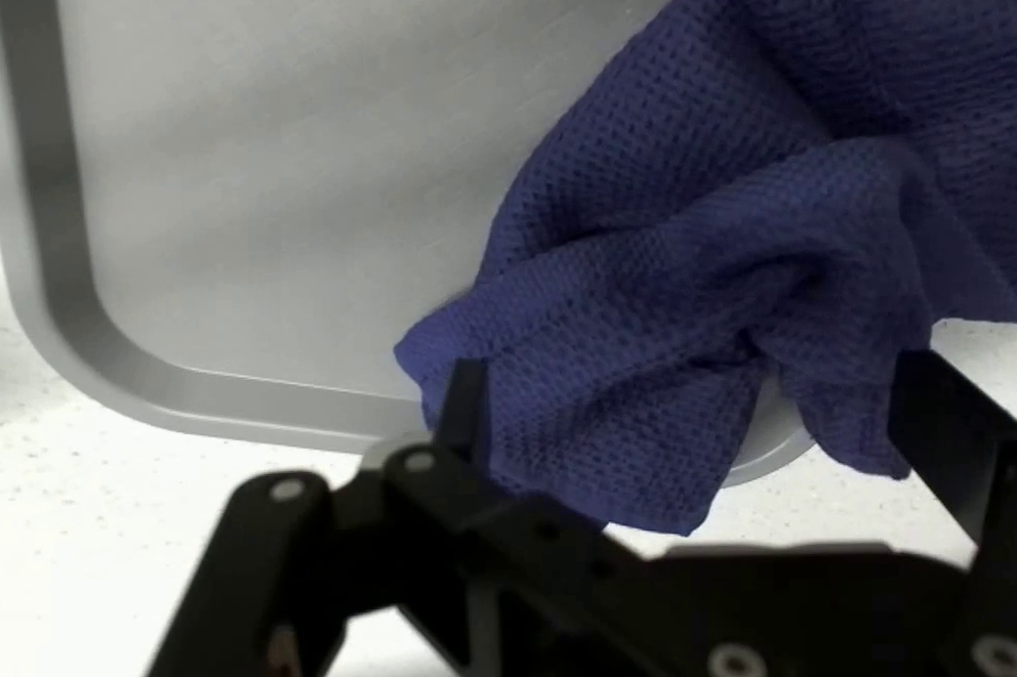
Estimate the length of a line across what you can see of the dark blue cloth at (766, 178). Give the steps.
True size ≈ 12.3 cm
Endpoints: (631, 41), (928, 342)
Size in pixels = √((928 - 631)² + (342 - 41)²) = 423 px
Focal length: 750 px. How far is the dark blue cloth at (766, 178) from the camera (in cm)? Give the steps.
Depth = focal length · true size / size in pixels = 750 · 12.3 / 423 = 21.8 cm
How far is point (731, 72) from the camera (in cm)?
20.5
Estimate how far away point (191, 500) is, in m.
0.336
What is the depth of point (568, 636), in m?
0.081
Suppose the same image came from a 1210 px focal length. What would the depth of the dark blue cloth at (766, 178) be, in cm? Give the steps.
Depth = focal length · true size / size in pixels = 1210 · 12.3 / 423 = 35.2 cm
